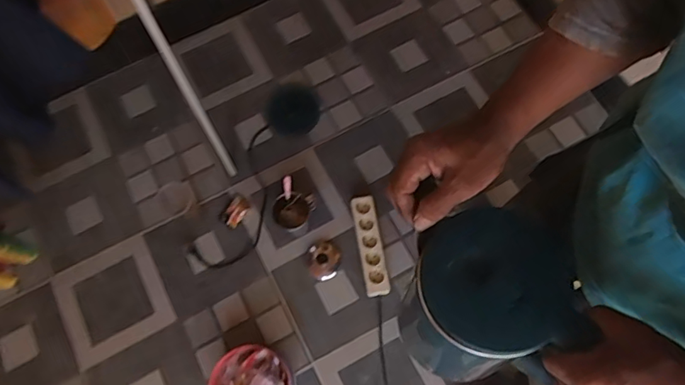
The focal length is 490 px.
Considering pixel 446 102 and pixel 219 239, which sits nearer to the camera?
pixel 219 239

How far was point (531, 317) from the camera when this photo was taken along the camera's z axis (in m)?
0.41

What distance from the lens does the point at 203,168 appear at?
126.5 centimetres

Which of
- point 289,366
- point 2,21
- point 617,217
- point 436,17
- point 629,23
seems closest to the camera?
point 629,23

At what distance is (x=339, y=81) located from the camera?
1.34 meters

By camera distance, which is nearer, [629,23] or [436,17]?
[629,23]

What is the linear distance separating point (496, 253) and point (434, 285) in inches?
2.44

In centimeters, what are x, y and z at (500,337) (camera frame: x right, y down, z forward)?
(12.9, 11.9, 40.3)

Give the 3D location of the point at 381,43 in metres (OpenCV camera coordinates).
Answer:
(0.108, -0.412, 1.360)

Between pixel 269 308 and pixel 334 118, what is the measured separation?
512mm

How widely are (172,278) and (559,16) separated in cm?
101.7

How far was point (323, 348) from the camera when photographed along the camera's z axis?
1.13 meters

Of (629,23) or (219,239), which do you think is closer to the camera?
(629,23)

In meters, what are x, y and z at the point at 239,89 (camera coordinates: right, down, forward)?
(-0.277, -0.279, 1.329)

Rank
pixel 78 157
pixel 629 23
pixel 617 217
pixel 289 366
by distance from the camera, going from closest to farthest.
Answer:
pixel 629 23 → pixel 617 217 → pixel 289 366 → pixel 78 157

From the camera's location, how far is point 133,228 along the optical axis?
47.72 inches

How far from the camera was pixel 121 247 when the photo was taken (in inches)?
47.05

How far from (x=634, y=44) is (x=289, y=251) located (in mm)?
927

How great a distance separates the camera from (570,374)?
0.38m

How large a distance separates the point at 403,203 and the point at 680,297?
23.0 cm

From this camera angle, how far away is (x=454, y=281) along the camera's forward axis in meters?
0.42

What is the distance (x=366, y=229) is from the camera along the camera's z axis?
1.19 meters

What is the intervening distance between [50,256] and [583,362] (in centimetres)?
116.1
